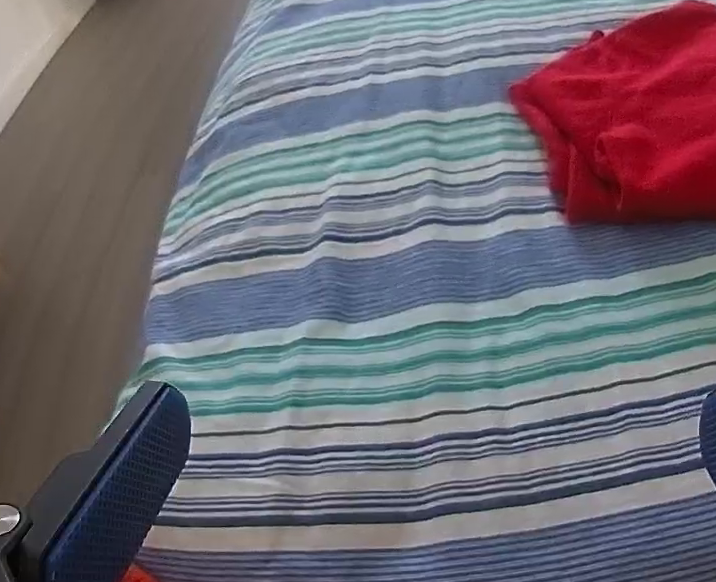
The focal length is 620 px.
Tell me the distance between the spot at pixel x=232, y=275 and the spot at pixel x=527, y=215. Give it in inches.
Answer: roughly 8.6 inches
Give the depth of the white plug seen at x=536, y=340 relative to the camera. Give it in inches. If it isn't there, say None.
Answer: None
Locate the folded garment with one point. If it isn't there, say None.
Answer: x=670, y=118
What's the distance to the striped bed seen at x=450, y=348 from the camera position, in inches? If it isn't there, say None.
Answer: 14.6 inches from the camera.
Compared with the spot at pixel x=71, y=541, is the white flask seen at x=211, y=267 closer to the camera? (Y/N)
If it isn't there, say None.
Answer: None
